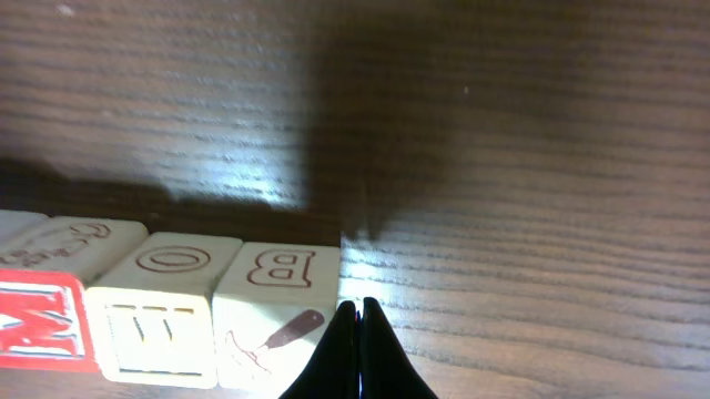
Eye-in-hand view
Compute the up-down displacement of the white block at pixel [149, 298] from the gripper's pointing axis in the gripper's own frame. Up 0.014 meters.
Should the TCP slide left or right to align with the red block at pixel [46, 339]? Left.
Is the white block at pixel [149, 298] left or right of the gripper, and by how much? Left 0.048 meters.
